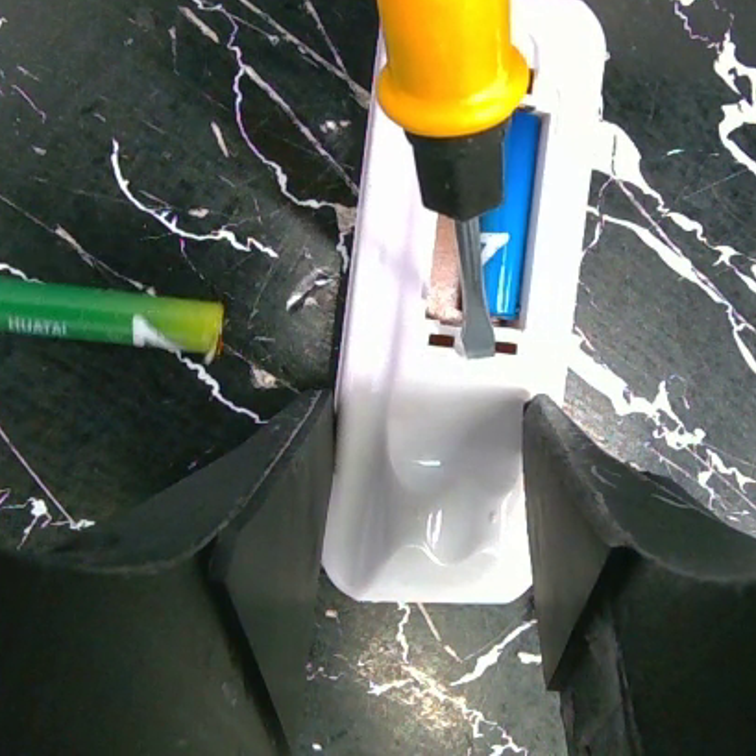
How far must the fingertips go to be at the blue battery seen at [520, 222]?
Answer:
about 44 mm
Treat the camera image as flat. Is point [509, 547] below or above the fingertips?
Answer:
below
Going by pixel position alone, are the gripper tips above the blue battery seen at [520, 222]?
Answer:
no
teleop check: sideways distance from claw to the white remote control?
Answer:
right 7 mm
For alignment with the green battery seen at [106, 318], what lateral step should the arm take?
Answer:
left 63 mm
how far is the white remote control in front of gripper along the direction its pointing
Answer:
about 13 mm
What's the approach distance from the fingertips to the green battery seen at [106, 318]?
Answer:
about 10 mm
